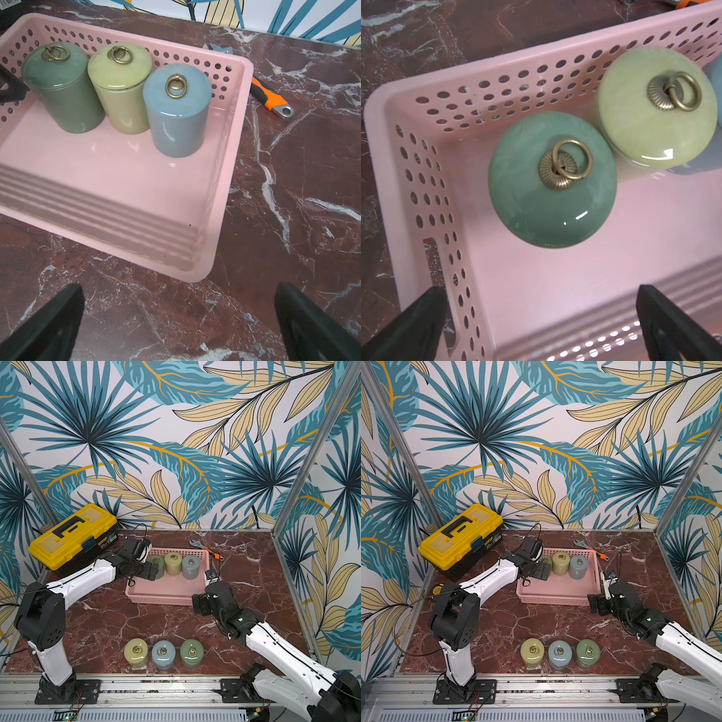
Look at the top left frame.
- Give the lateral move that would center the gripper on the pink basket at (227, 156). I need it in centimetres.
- Close to 4.8cm right.
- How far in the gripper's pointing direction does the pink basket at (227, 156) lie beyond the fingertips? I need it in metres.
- The pink basket at (227, 156) is 0.128m ahead.
